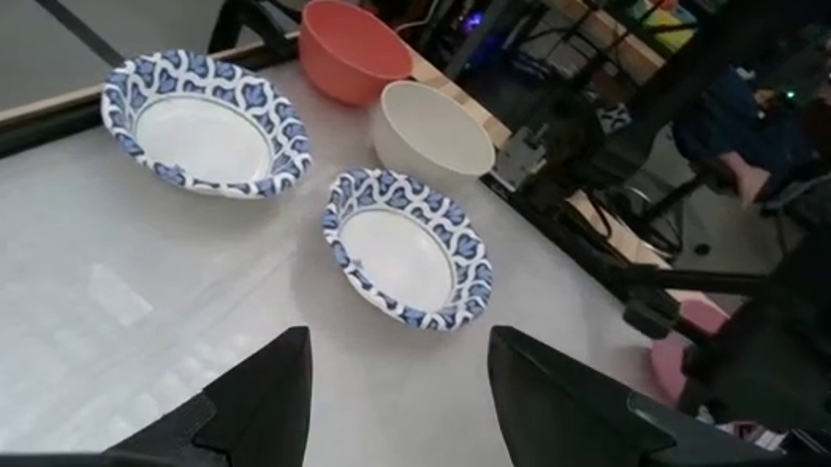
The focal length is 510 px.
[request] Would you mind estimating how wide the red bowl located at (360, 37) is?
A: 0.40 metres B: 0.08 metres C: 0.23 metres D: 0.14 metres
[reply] D
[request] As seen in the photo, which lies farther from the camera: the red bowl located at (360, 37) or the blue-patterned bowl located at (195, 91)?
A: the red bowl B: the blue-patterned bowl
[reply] A
